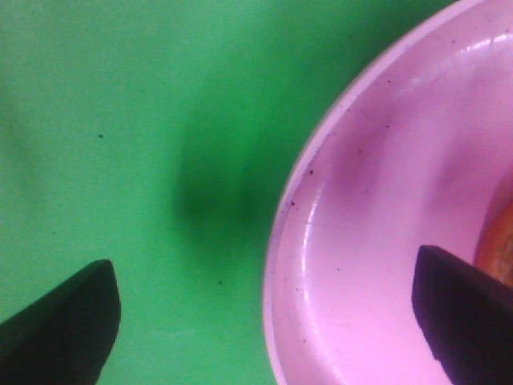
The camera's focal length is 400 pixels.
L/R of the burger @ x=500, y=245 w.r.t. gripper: Right
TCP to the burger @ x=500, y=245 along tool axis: 3.1 cm
